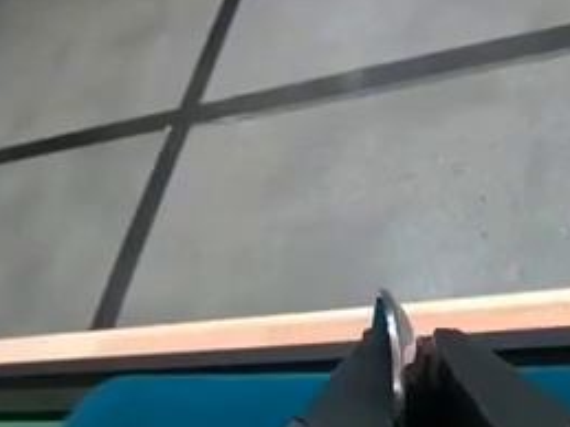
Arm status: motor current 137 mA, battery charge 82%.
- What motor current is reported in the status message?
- 137 mA
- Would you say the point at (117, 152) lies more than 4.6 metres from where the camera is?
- No.
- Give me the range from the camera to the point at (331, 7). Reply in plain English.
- 1.91 metres from the camera.
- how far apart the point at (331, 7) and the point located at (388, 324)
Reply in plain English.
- They're about 1.89 metres apart.
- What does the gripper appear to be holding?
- It seems to be holding a thin, shiny, silver-coloured object with a curved tip.
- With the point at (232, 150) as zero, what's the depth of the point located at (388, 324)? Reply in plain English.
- About -1.65 metres.
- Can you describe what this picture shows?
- A slightly blurry view of a grey surface divided by dark lines, with a pale wooden-looking strip, a blue object and a dark gripper holding something shiny along the bottom.
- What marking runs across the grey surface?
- Dark straight lines cross each other and divide it into large panels.
